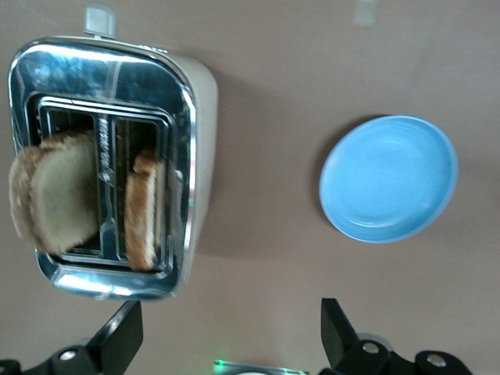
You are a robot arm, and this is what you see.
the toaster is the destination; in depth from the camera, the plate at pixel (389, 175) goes closer
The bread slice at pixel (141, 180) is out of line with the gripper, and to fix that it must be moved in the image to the right.
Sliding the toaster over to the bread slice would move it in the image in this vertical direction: down.
